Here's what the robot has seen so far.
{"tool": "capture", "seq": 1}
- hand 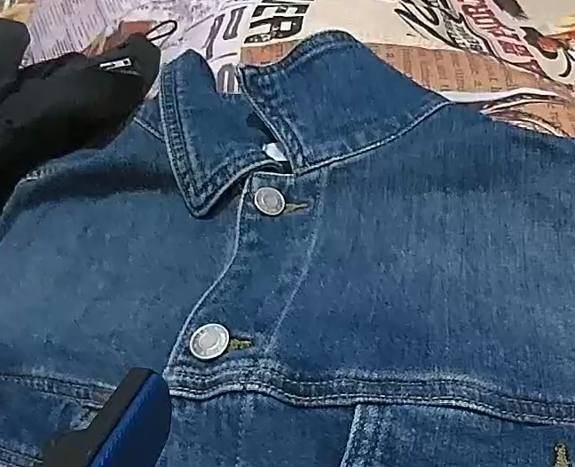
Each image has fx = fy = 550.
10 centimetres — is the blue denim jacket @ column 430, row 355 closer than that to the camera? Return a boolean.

False

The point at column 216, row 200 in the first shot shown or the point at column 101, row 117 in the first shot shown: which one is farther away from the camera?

The point at column 101, row 117 in the first shot shown

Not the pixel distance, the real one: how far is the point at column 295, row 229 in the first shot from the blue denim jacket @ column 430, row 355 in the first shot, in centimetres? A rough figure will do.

~11 centimetres

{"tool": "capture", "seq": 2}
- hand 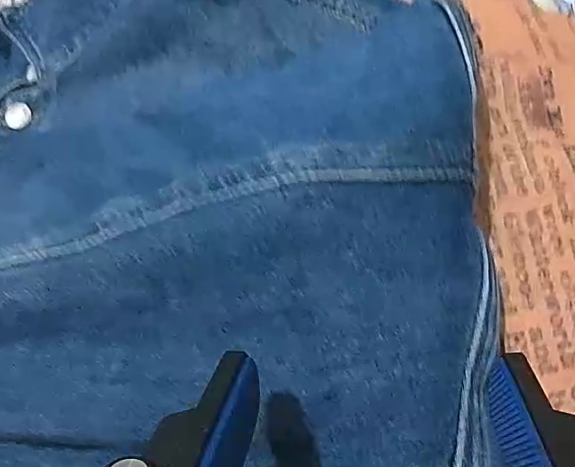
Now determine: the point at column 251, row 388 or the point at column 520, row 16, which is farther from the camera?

The point at column 520, row 16

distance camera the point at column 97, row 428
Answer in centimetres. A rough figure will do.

~15 centimetres

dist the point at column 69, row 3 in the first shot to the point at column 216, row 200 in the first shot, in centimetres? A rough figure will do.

~41 centimetres

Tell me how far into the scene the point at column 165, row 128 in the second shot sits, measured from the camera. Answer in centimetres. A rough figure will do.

~23 centimetres

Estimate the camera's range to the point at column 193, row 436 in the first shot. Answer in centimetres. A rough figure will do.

~18 centimetres

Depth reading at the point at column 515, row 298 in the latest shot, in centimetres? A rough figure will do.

~18 centimetres

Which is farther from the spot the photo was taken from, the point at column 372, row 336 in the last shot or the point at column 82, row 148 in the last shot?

The point at column 82, row 148 in the last shot

